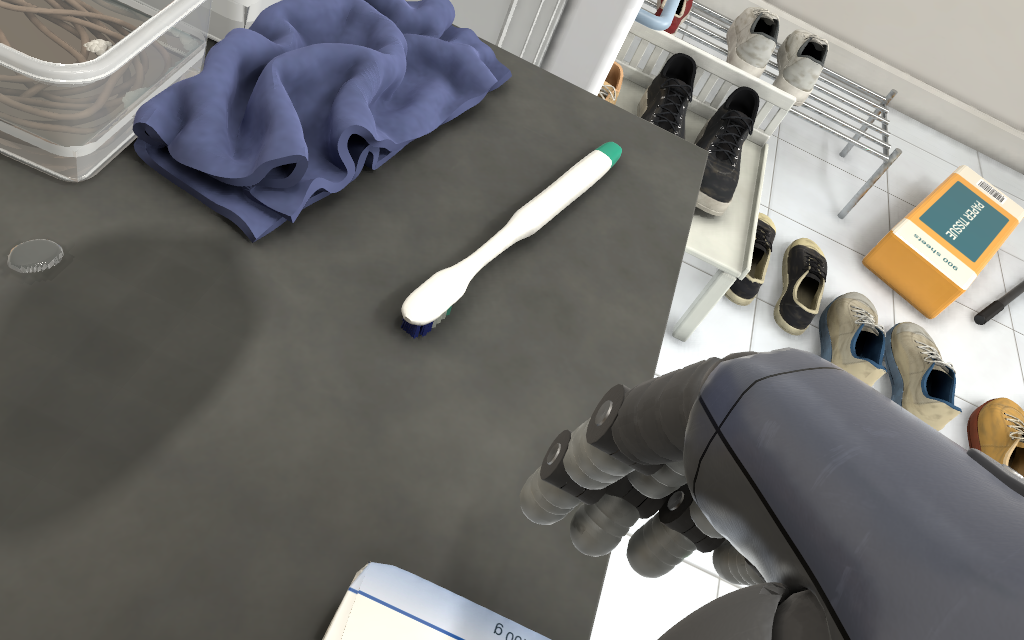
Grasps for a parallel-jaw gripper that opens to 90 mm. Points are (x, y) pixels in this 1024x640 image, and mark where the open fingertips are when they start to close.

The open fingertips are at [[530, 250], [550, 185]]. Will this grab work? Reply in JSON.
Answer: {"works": false, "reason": "too_narrow"}

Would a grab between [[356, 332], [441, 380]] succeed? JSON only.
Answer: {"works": false, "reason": "slips"}

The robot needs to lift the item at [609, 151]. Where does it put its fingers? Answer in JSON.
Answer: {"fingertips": [[496, 207], [555, 250]]}

